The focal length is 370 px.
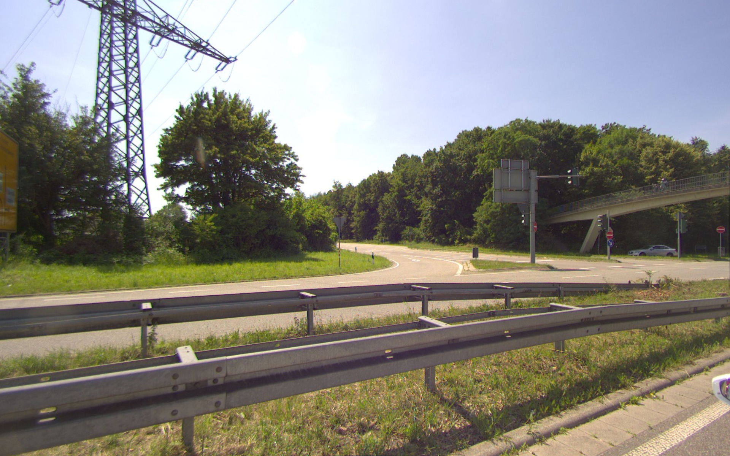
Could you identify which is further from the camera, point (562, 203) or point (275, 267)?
point (562, 203)

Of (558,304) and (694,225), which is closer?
(558,304)

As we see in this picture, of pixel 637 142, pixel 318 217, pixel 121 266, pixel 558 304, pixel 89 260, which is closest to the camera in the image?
pixel 558 304

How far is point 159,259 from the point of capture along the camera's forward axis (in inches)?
737

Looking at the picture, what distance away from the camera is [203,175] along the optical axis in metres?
24.5

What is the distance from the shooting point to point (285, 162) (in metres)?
28.4

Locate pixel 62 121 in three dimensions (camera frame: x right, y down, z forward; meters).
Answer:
(-15.96, -5.51, 19.58)

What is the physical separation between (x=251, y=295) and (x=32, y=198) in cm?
1763

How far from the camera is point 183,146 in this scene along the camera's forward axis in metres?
26.4

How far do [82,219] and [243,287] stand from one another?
616 inches

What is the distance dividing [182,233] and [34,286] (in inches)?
387

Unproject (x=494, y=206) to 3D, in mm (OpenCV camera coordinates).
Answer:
(17963, -3343, 53038)

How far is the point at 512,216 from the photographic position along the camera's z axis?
53.6 meters

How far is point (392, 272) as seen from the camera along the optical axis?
59.3 ft

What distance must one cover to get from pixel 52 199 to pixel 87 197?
2617mm

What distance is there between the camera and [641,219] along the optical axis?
4675 cm

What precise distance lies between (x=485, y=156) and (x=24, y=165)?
49643 mm

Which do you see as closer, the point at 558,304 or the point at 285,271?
the point at 558,304

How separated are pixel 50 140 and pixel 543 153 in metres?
56.3

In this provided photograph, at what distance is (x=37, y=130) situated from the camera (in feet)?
60.3

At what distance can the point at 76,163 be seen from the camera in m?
18.9

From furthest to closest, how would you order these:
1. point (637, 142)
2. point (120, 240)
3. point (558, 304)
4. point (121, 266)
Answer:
1. point (637, 142)
2. point (120, 240)
3. point (121, 266)
4. point (558, 304)

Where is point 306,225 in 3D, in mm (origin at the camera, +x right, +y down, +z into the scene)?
(-5791, -426, 35265)
